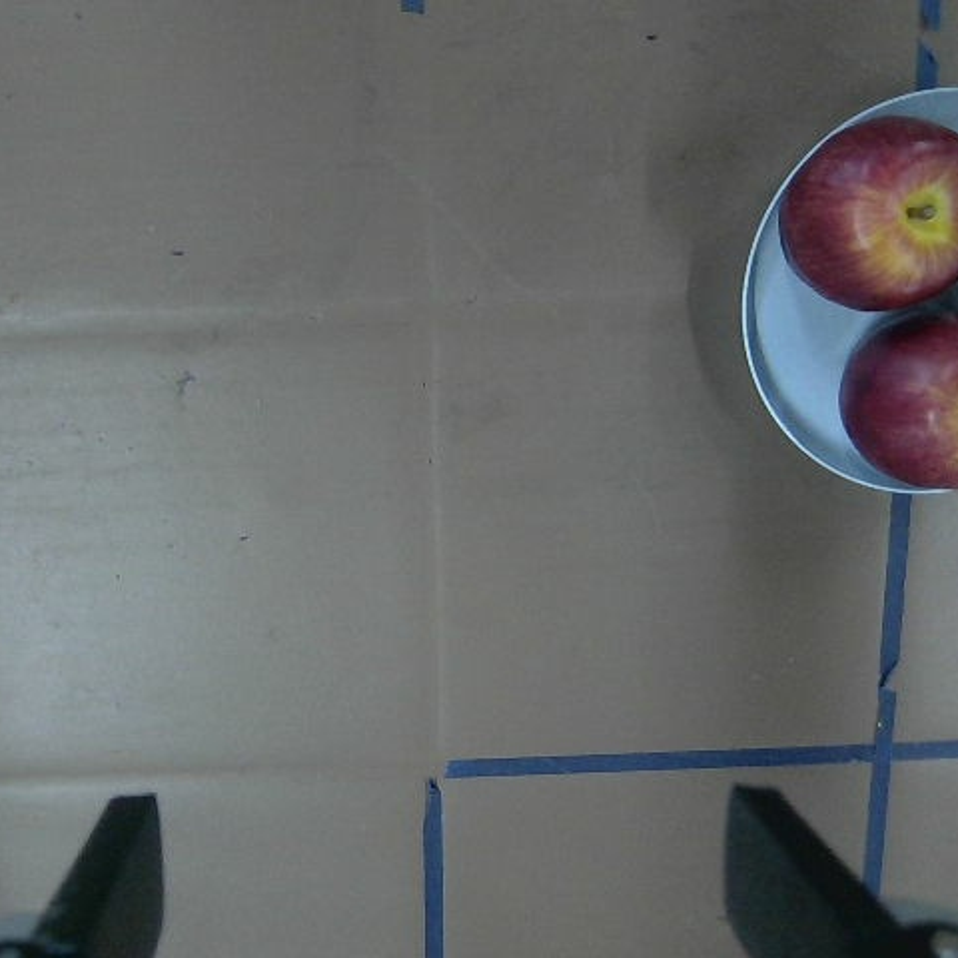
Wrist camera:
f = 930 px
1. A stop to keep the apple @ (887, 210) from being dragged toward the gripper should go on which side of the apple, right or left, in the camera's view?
Left.
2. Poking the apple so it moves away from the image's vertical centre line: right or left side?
Left.
